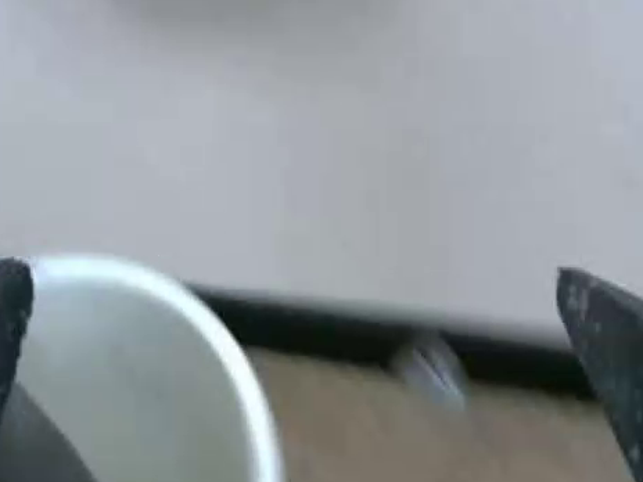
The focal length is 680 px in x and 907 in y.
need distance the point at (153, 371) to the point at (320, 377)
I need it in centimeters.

Just about 29.8 cm.

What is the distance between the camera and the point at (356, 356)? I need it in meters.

Roughly 0.668 m.

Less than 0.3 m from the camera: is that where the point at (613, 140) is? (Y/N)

N

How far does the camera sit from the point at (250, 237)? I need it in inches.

About 26.3 in from the camera.

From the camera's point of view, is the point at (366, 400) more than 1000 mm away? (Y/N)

N

